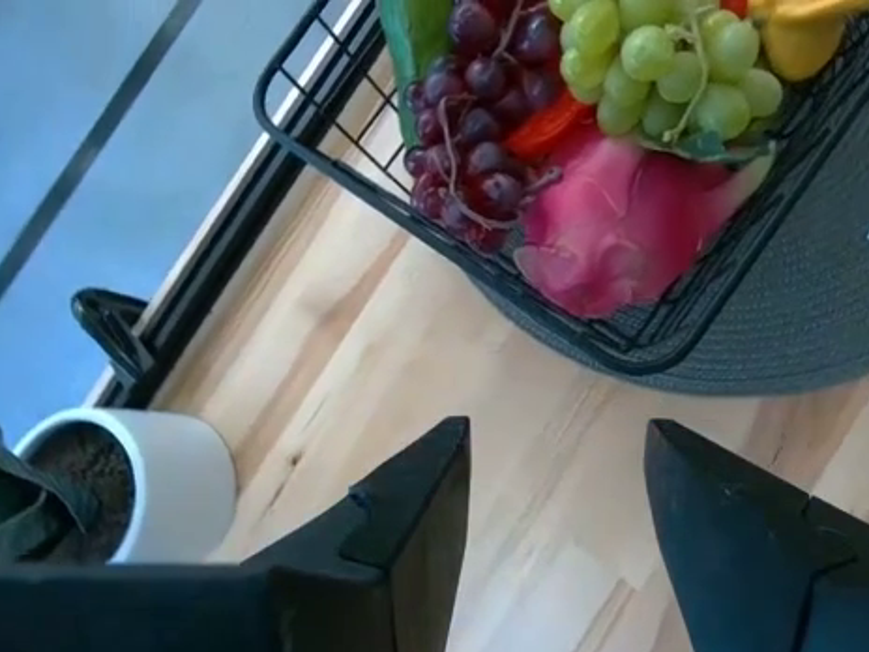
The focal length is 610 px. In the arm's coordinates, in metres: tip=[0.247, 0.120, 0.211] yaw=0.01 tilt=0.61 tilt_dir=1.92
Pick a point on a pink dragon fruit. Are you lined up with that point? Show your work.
Pink dragon fruit: at (632, 214)
Where the gripper would land if lowered straight down: (631, 470)
Offset right in the image ≈ 0.010 m
Offset up in the image ≈ 0.106 m
Image right, in the arm's axes = (cos(yaw), sin(yaw)) = (cos(0.01), sin(0.01)) = (1.000, 0.010)
Image up, in the arm's axes = (-sin(yaw), cos(yaw)) = (-0.010, 1.000)
Move = offset right · image right + offset up · image up = 0.010 · (1.000, 0.010) + 0.106 · (-0.010, 1.000) = (0.009, 0.106) m
New position = tip + move = (0.247, 0.120) + (0.009, 0.106) = (0.256, 0.226) m
Distance to move = √(0.009² + 0.106²) = 0.106 m
Lined up (within 0.02 m)? 0.106 ≥ 0.02, so no
